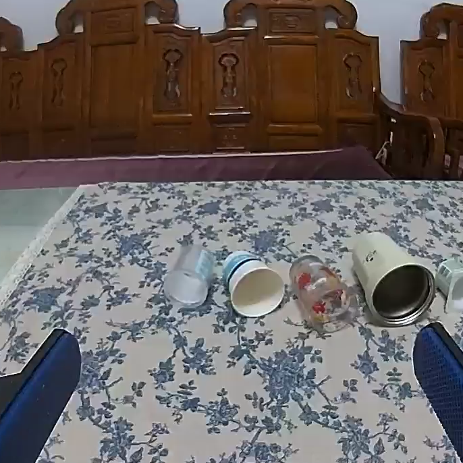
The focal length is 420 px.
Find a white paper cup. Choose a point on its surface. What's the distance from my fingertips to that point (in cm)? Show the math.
Where the fingertips would meet: pixel (248, 320), depth ≈ 13.1 cm
White paper cup: pixel (254, 285), depth ≈ 52.5 cm
Forward = object depth - fingertip depth = 52.5 - 13.1 = 39.4 cm
Right of the fingertips ≈ 0.8 cm
Down from the fingertips ≈ 5.9 cm
Distance = sqrt(forward^2 + right^2 + down^2) = sqrt(39.4^2 + 0.8^2 + 5.9^2) = 39.8 cm
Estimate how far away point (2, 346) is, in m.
0.45
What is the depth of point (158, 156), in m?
1.55
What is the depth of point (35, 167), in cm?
147.3
